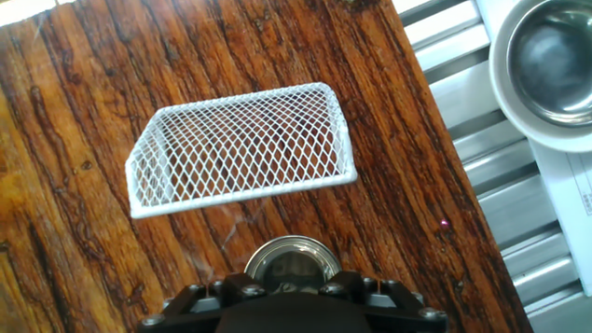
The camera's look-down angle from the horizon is 89 degrees.
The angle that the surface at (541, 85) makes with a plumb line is 84 degrees.
